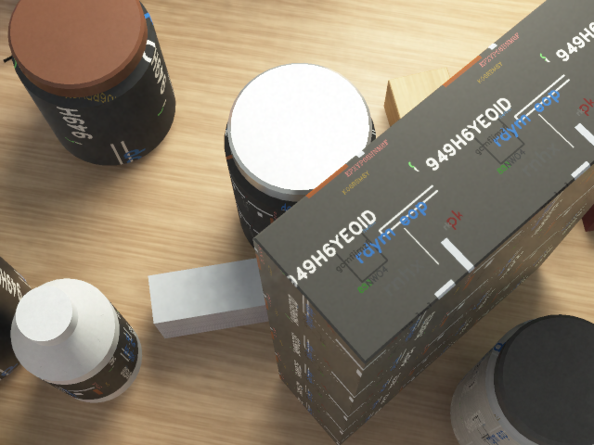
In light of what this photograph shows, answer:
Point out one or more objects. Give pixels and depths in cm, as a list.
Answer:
- block [207,298]: 56.6 cm

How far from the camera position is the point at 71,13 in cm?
55.1

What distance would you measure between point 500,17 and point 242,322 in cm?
30.0

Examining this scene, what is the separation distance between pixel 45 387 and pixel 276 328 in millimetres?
233

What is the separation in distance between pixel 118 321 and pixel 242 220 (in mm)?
106

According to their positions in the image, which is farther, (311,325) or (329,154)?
(329,154)

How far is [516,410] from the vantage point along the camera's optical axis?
1.443ft

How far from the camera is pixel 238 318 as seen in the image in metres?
0.586

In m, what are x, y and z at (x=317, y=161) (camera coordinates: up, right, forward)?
(0.033, 0.011, 0.492)

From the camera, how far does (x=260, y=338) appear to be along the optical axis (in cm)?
60.4

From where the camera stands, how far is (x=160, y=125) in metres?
0.626

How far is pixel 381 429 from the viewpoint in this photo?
1.916 ft

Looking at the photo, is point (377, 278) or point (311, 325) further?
point (311, 325)

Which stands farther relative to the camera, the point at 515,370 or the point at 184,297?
the point at 184,297

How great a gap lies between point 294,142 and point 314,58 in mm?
192

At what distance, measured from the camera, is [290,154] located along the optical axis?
1.620 ft

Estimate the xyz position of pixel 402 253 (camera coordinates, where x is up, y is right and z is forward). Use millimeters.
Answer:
(-11, 36, 311)

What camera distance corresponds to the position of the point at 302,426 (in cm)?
58.5
